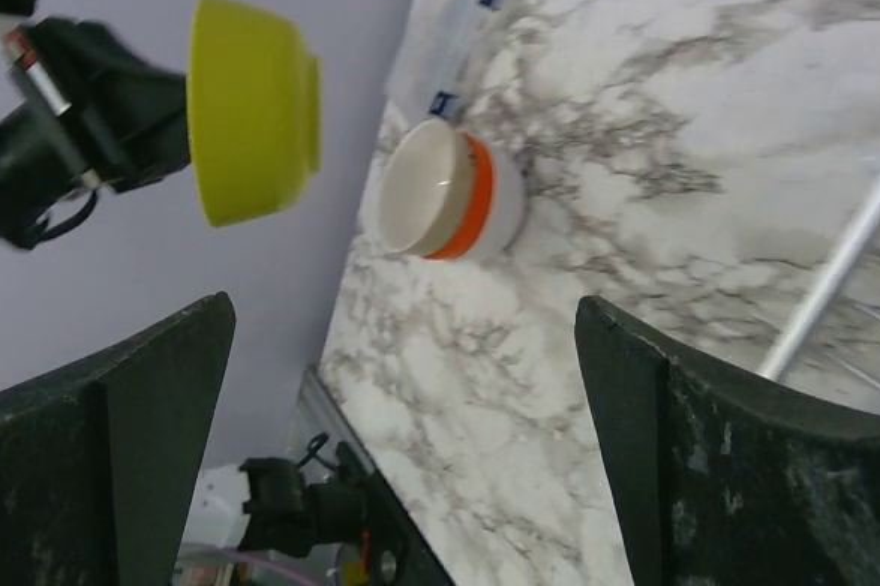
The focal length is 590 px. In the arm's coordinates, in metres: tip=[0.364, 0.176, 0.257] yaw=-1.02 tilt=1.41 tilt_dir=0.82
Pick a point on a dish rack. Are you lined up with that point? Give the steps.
Dish rack: pixel (858, 240)
Spot straight below the gripper: (796, 363)
Error right in the picture ~ 0.036 m
Error up in the picture ~ 0.041 m
Picture right, in the arm's axes = (cos(yaw), sin(yaw)) = (cos(-1.02), sin(-1.02)) = (0.523, -0.852)
Picture up, in the arm's axes = (-sin(yaw), cos(yaw)) = (0.852, 0.523)
Move = error right * picture right + error up * picture up = 0.036 * (0.523, -0.852) + 0.041 * (0.852, 0.523) = (0.054, -0.009) m
Target = tip + move = (0.364, 0.176) + (0.054, -0.009) = (0.418, 0.167) m
Distance to move = sqrt(0.054**2 + (-0.009)**2) = 0.055 m
Lined up (within 0.02 m)? 0.055 >= 0.02, so no
